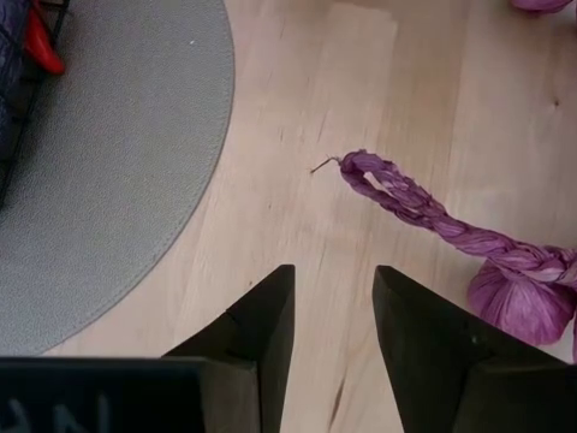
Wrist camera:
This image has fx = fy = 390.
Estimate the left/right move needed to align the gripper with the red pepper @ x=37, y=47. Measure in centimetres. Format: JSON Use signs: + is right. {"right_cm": -18}
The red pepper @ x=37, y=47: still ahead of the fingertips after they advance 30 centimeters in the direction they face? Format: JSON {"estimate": false}
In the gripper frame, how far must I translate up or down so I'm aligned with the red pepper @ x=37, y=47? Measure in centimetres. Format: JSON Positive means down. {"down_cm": -8}
